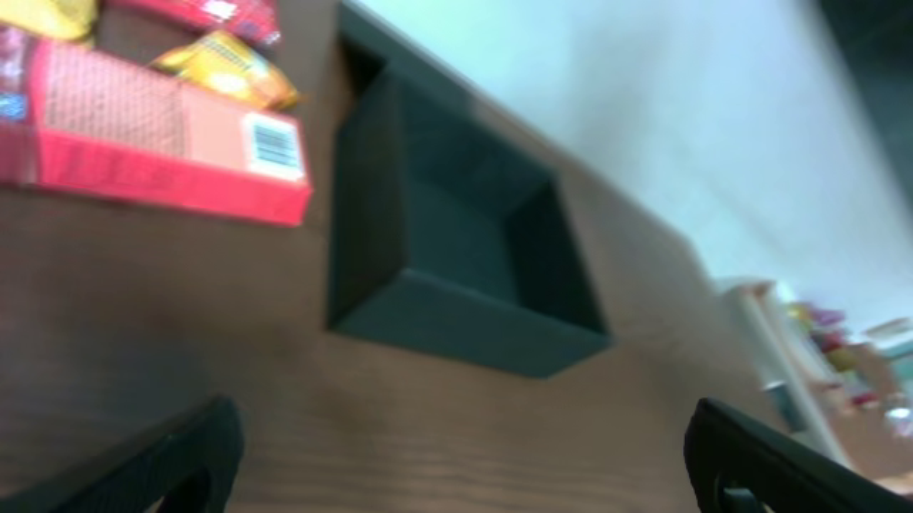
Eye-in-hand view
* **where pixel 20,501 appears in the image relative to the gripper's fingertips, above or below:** Below.
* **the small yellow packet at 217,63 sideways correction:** 153 mm left.
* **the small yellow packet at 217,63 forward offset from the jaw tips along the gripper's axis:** 243 mm.
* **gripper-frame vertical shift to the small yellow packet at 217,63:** 54 mm up.
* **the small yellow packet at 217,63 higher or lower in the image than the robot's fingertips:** Higher.
